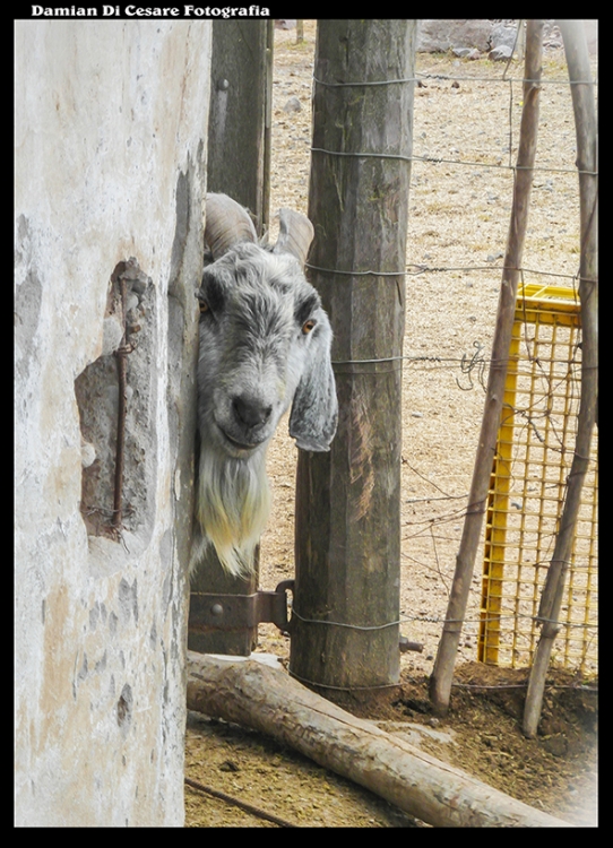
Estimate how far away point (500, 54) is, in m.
25.094
